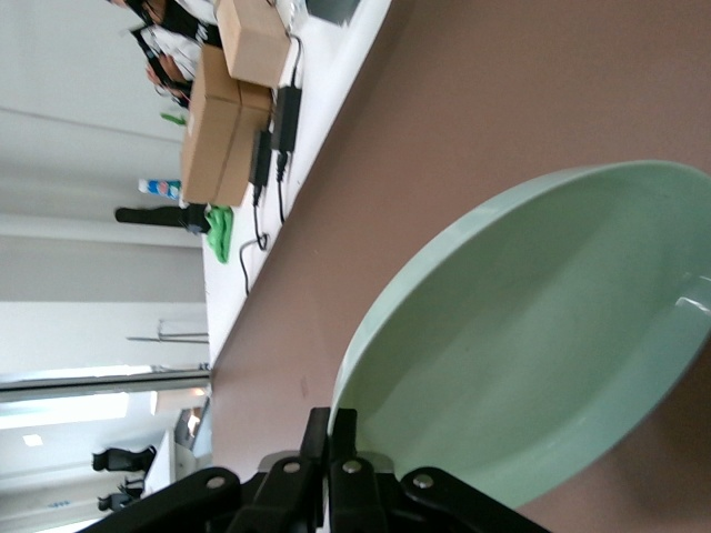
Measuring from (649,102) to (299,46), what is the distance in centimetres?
61.2

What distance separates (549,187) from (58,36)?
232.9cm

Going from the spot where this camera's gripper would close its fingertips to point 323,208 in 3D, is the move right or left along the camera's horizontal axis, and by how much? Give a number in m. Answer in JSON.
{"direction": "left", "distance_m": 0.038}

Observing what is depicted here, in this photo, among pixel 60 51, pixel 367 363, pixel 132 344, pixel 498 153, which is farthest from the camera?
pixel 132 344

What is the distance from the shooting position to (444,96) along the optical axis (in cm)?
37.7

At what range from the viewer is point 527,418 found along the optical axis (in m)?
0.205

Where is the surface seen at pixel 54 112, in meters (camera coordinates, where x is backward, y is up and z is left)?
(-1.983, 0.738, 1.413)

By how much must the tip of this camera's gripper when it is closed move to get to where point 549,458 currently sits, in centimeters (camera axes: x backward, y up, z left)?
(-5.0, -3.1, -10.6)

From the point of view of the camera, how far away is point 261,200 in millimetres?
854

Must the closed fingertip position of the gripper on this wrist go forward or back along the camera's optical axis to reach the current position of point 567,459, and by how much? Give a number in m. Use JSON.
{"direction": "forward", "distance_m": 0.048}

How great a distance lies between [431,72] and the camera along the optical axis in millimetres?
394

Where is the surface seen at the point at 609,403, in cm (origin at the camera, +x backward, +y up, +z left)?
(-20.5, -6.4, -12.0)

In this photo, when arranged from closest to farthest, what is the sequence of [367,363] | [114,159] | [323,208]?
1. [367,363]
2. [323,208]
3. [114,159]

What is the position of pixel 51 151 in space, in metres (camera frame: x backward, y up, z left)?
(-2.107, 0.592, 1.518)

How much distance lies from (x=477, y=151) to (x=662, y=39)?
0.136 m

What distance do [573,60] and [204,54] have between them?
740 millimetres

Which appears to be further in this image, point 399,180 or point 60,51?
point 60,51

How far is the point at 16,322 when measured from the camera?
2.169m

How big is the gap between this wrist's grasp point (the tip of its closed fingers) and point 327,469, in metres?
0.037

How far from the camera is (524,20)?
30.3 cm

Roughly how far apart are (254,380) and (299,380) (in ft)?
0.749

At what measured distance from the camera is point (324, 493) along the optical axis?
12.9 cm

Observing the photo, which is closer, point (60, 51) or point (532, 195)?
point (532, 195)

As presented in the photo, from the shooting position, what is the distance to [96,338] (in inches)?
94.10

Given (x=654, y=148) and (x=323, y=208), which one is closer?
(x=654, y=148)

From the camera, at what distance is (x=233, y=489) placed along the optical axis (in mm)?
109

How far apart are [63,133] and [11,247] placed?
66.4cm
